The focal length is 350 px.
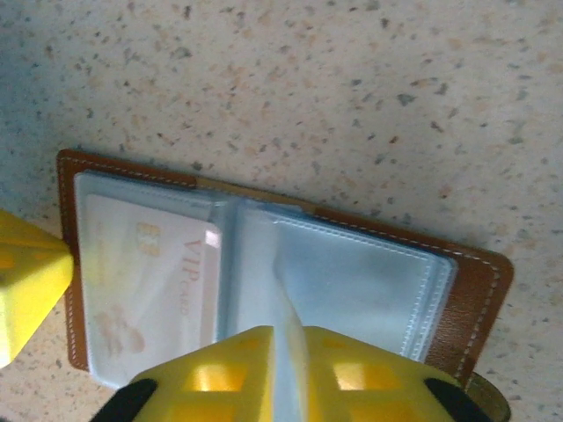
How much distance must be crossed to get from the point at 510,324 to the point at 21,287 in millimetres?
157

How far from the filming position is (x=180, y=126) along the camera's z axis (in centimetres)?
11.9

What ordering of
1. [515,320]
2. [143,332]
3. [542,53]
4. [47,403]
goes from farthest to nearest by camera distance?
[47,403] > [143,332] > [515,320] > [542,53]

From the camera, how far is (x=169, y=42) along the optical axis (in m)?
0.111

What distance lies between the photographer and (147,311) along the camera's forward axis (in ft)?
0.423

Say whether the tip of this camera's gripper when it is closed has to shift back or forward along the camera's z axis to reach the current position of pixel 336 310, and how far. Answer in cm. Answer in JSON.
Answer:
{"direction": "forward", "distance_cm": 2.2}

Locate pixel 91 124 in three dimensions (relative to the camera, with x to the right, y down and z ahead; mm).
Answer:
(-72, -34, 128)

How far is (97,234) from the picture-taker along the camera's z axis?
12.6cm

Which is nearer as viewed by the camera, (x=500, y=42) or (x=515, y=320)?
(x=500, y=42)

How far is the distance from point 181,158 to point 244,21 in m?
0.049

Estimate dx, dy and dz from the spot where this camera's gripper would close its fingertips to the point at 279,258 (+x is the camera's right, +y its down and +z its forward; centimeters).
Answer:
(-0.3, -2.0, 2.2)

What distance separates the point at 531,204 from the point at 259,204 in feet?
0.266

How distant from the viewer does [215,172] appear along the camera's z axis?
0.395 ft

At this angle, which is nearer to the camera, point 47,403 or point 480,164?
point 480,164

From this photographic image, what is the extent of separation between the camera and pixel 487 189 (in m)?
0.100

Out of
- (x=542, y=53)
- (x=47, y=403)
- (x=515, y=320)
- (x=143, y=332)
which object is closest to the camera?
(x=542, y=53)

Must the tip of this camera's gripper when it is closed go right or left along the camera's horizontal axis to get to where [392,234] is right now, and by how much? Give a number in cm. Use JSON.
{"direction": "right", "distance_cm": 3.3}

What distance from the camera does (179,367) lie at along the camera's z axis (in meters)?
0.068

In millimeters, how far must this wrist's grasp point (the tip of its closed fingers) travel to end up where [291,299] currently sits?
25

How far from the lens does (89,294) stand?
5.38 inches

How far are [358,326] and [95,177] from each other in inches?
4.13

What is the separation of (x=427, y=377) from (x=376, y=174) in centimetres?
6.1

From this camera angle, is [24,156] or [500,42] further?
[24,156]

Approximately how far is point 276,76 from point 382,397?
8.9 centimetres

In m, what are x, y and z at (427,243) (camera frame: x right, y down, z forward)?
(0.044, 0.009, 0.105)

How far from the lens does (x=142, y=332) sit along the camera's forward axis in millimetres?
133

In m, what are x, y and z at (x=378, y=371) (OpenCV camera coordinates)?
(0.019, 0.032, 0.070)
